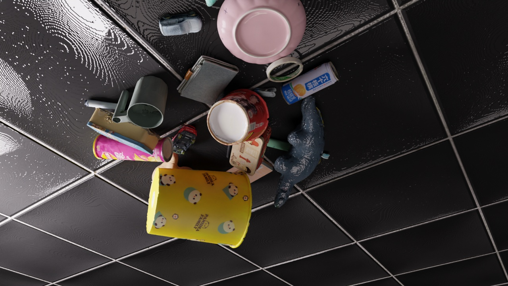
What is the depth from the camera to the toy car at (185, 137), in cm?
103.9
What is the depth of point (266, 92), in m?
0.92
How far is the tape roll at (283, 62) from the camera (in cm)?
85.7
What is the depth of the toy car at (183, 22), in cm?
77.0
